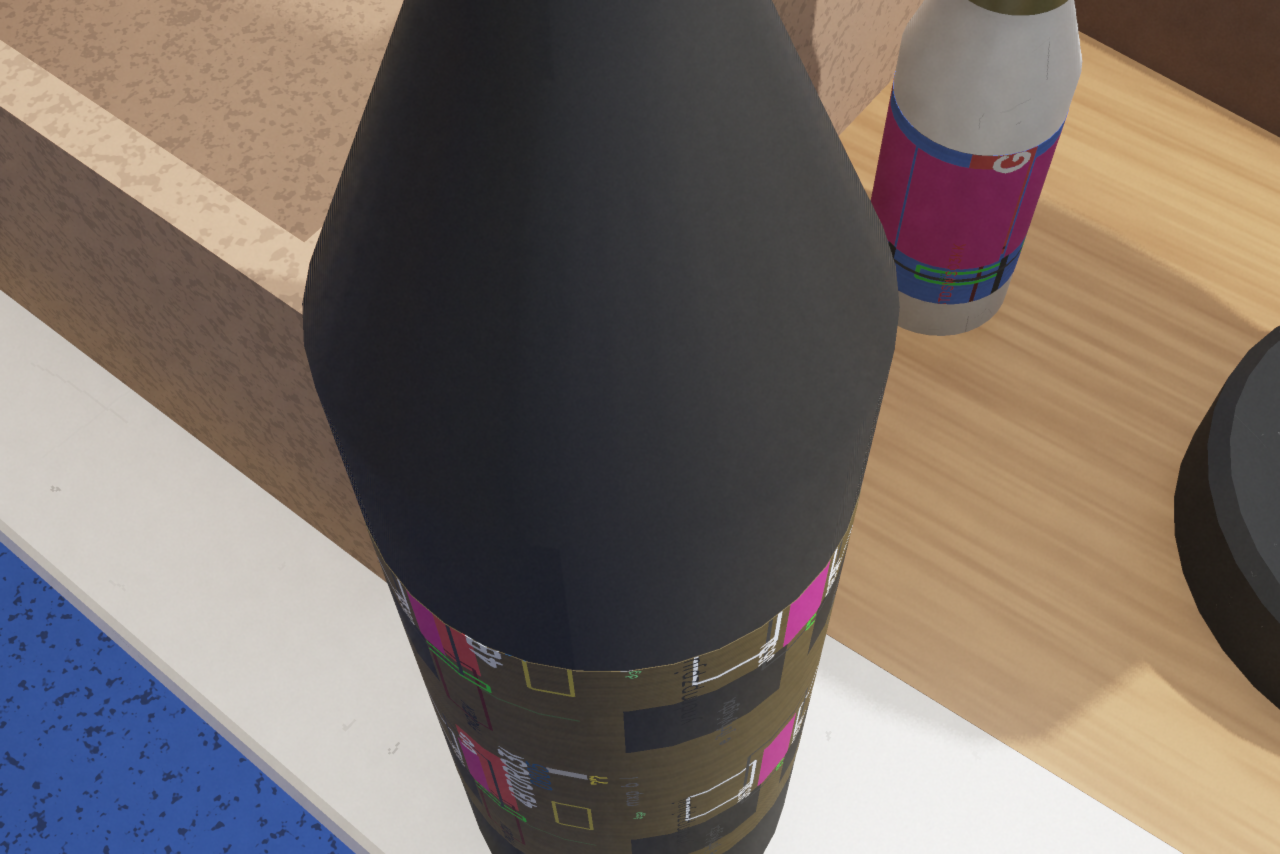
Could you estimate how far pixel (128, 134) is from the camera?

About 28.6 centimeters.

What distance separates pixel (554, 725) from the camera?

About 21.3 centimeters.

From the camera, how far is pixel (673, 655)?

About 19.1 centimeters.

